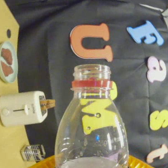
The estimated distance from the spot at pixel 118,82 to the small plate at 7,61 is 71.5cm.
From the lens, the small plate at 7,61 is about 57.6cm away.
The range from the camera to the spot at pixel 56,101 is 80.9cm.
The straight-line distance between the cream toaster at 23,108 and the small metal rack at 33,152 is 27.4cm.
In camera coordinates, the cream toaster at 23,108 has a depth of 44.0cm.
